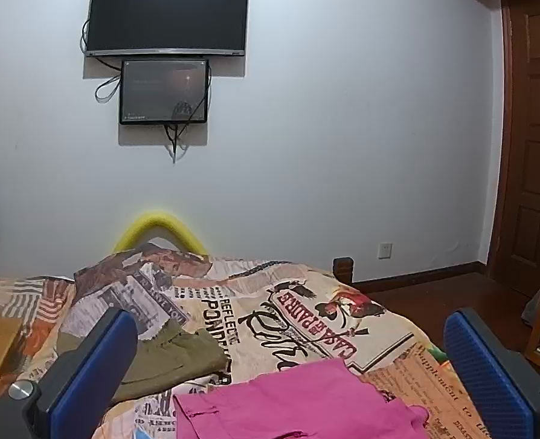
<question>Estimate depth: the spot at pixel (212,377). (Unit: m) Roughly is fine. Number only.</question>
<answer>0.6</answer>
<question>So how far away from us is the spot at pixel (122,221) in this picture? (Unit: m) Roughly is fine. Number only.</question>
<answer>1.7</answer>
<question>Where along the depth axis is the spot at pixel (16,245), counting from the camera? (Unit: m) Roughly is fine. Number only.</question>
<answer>1.5</answer>
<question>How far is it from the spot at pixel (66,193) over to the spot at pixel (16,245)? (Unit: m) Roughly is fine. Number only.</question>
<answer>0.4</answer>
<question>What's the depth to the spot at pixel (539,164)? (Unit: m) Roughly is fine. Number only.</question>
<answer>1.8</answer>
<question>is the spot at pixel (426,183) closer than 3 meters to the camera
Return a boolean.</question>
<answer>true</answer>
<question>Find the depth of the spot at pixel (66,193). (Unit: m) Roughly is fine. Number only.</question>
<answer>1.6</answer>
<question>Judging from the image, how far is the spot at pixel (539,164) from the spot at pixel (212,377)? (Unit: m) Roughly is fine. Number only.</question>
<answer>2.2</answer>
